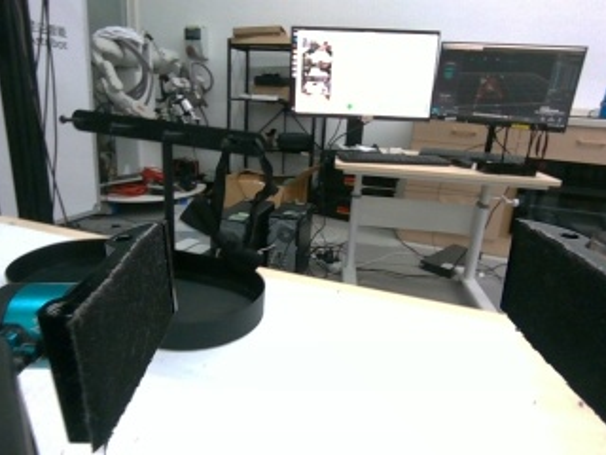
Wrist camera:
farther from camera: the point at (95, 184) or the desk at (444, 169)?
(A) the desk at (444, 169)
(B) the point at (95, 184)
B
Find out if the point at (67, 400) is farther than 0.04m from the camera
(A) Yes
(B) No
A
